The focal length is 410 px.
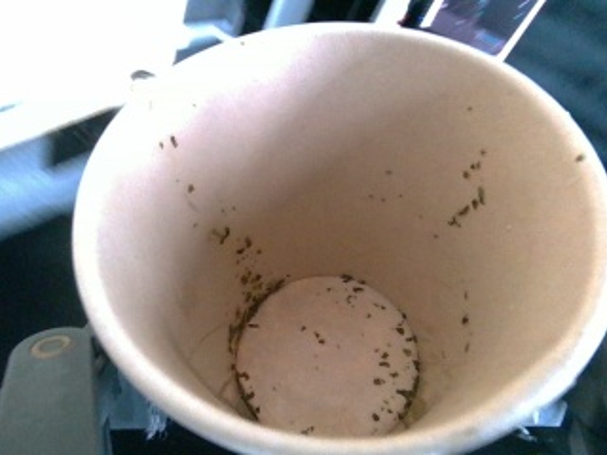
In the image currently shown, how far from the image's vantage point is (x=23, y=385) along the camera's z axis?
0.191ft

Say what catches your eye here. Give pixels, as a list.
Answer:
- paper cup (334,190)

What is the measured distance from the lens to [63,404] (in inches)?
2.19

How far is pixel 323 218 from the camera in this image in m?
0.16

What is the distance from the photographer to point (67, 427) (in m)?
0.05
